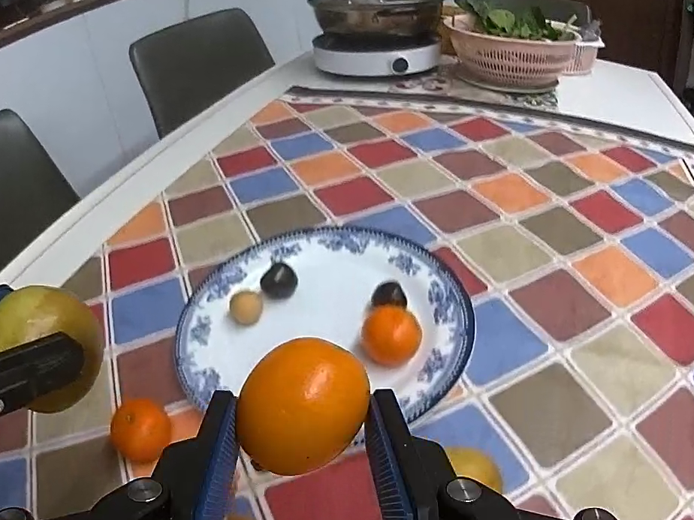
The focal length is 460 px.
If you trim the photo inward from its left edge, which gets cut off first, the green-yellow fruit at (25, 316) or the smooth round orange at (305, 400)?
the green-yellow fruit

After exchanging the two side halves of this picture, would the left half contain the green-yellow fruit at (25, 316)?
no

